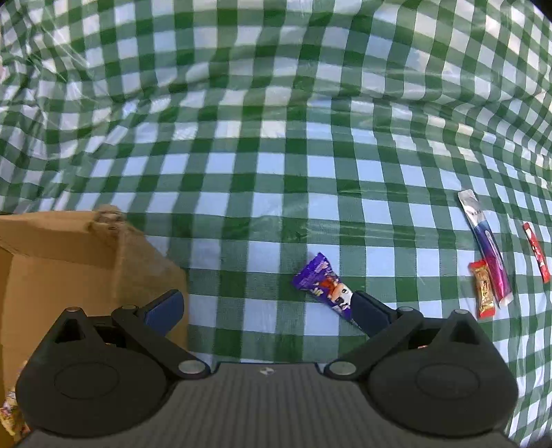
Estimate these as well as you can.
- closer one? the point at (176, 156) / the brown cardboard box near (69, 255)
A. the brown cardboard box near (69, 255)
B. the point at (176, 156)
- A
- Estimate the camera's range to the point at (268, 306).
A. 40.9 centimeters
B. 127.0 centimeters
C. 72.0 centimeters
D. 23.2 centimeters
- D
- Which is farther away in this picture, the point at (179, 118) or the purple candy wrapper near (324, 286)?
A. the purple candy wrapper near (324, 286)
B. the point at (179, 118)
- B
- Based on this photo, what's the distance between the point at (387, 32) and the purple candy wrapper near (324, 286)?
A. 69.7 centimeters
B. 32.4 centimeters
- B
